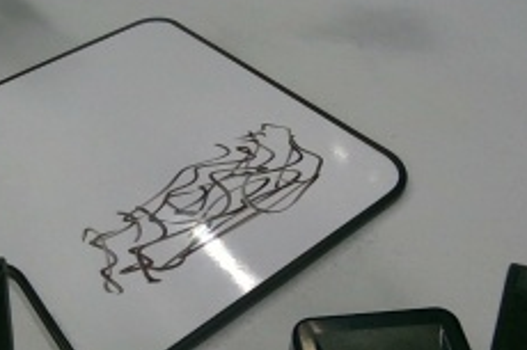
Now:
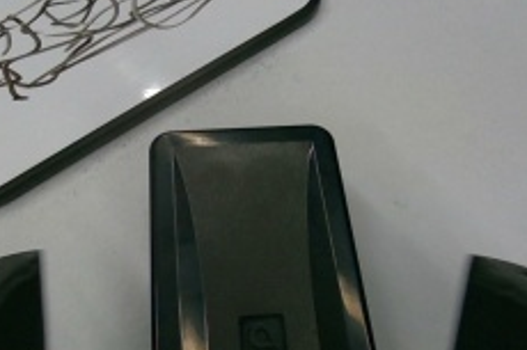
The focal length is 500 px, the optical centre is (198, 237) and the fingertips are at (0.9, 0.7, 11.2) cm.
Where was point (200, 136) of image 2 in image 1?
[337, 322]
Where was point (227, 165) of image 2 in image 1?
out of view
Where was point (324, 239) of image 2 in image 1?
out of view
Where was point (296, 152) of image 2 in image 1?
[428, 334]
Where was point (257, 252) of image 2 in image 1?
out of view
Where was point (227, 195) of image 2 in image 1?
out of view
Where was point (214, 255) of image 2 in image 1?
out of view
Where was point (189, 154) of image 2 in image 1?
[329, 340]
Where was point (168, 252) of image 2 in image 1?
out of view
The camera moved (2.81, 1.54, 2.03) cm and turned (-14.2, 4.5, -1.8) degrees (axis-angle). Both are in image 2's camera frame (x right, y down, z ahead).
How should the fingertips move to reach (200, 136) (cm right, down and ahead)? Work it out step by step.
Same point in image 1: (337, 322)
Lens distortion: small
Corrected for the turn = (337, 322) rotated by (14.2, -4.5, 1.8) degrees = (293, 200)
Parallax in x = 293 − 200 = 93 px
Pixels from centre = 293 − 198 = 95 px
Depth = (focal length × move right − pixels from centre × move ahead) / parallax = (500 × 2.81 − 95 × 2.03) / 93 = (1405 − 192.85) / 93 = 1212.15 / 93 = 13.0 cm
Right of the camera = (x − centre x) × depth / focal length = (200 − 198) × 13.0 / 500 = 0.1 cm
Down from the camera = (y − centre y) × depth / focal length = (136 − 237) × 13.0 / 500 = -2.6 cm
Offset = (right, down, depth) − fingertips = (0.1, -2.6, 13.0) − (0.9, 0.7, 11.2) = (-0.8, -3.3, 1.8) cm
Would closing now pinch that exact spot? no
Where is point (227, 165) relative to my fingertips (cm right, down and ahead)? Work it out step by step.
Same point in image 1: out of view, so can't triangulate
Estimated depth ≈ 12.9 cm
Right of the camera = (x − centre x) × depth / focal length = (227 − 198) × 12.9 / 500 = 0.7 cm
Down from the camera = (y − centre y) × depth / focal length = (165 − 237) × 12.9 / 500 = -1.9 cm
Offset = (right, down, depth) − fingertips = (0.7, -1.9, 12.9) − (0.9, 0.7, 11.2) = (-0.2, -2.6, 1.7) cm
Would closing now pinch that exact spot? no
